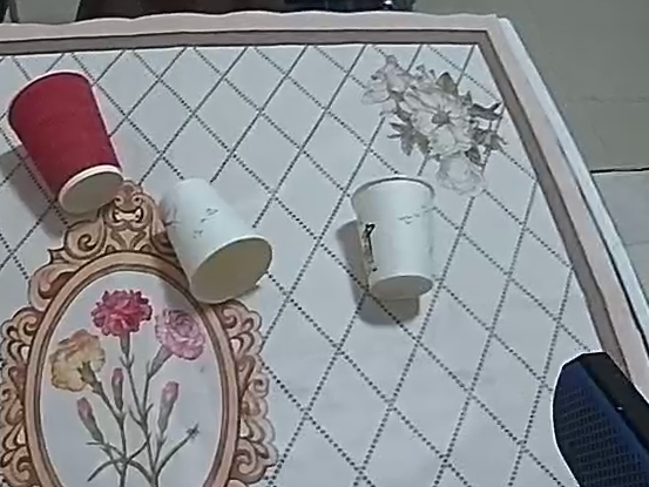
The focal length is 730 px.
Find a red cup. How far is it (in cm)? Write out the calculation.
Position in the image: (58, 123)
Opposite edges: (37, 78), (101, 205)
Apparent size = √((101 − 37)² + (205 − 78)²) = 142 px
True size ≈ 13.0 cm
Depth = focal length × true size / apparent size = 730 × 13.0 / 142 = 66.8 cm
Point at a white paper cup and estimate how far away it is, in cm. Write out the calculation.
Position in the image: (221, 256)
Opposite edges: (163, 201), (250, 288)
Apparent size = √((250 − 163)² + (288 − 201)²) = 123 px
True size ≈ 10.3 cm
Depth = focal length × true size / apparent size = 730 × 10.3 / 123 = 61.1 cm
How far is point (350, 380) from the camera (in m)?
0.559
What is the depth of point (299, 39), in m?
0.828
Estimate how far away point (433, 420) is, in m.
0.536
